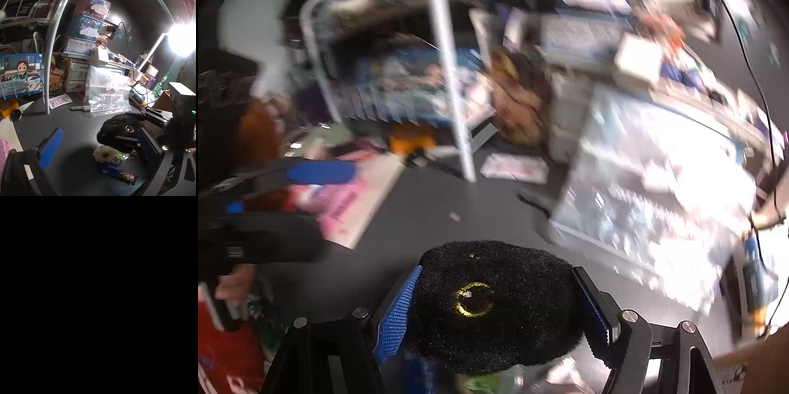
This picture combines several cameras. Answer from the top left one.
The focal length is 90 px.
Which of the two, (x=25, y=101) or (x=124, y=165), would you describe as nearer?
(x=124, y=165)

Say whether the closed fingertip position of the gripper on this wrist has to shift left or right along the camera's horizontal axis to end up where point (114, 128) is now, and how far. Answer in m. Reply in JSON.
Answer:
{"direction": "right", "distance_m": 0.029}

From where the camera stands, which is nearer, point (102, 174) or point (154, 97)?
point (102, 174)

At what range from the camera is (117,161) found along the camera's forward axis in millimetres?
208

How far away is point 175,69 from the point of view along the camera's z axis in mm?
1065

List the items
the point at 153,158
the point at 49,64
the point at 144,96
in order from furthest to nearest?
the point at 144,96 → the point at 49,64 → the point at 153,158

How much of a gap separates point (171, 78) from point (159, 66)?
34.30 inches

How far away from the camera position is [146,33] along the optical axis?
485 millimetres

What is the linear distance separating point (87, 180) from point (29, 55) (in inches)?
13.43

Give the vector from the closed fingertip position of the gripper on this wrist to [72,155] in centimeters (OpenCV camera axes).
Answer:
(-6.6, 9.9, 5.8)

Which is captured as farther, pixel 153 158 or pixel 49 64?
pixel 49 64

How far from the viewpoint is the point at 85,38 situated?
25.5cm

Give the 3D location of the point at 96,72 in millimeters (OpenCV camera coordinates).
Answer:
(-5, -89, 307)

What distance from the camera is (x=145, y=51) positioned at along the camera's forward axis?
0.61 metres

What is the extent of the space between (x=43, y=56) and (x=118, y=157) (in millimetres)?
351

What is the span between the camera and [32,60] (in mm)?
184

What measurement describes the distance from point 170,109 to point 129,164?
213 millimetres

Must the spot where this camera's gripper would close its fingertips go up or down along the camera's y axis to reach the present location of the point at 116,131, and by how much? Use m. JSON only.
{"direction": "down", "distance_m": 0.023}

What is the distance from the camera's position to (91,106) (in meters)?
0.30

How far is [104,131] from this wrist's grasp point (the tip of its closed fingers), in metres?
0.05

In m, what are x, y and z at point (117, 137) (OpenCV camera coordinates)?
(0.033, 0.069, 0.148)

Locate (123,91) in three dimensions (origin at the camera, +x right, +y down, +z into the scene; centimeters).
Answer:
(11.5, -2.9, 40.4)

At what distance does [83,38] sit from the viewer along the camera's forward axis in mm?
252

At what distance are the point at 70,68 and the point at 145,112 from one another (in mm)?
265

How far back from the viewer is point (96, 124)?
11.42 inches

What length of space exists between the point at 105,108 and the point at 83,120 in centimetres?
9.8

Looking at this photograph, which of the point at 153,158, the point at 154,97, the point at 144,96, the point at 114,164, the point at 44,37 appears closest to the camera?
the point at 153,158
